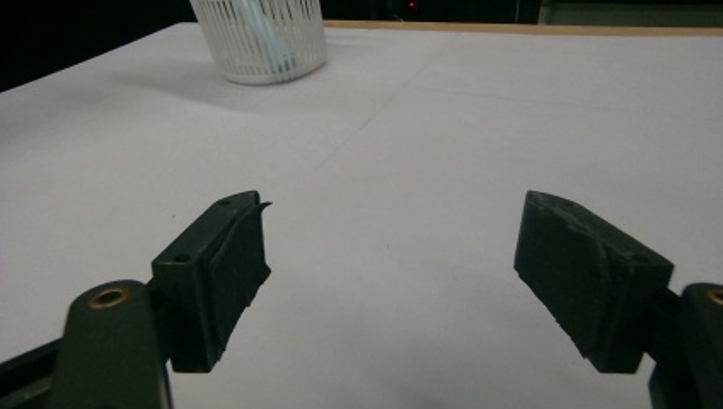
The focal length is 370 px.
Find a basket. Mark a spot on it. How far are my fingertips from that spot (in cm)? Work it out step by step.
Where the fingertips would meet: pixel (390, 225), depth ~ 11.2 cm
Basket: pixel (260, 40), depth ~ 33.6 cm
Ahead = object depth - fingertip depth = 33.6 - 11.2 = 22.4 cm
Right of the fingertips ~ -10.0 cm
Down from the fingertips ~ -15.6 cm
Distance = sqrt(ahead**2 + right**2 + down**2) = sqrt(22.4**2 + (-10.0)**2 + (-15.6)**2) = 29.1 cm
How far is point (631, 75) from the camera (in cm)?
28.7
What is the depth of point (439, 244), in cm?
18.7
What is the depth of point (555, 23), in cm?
147.3
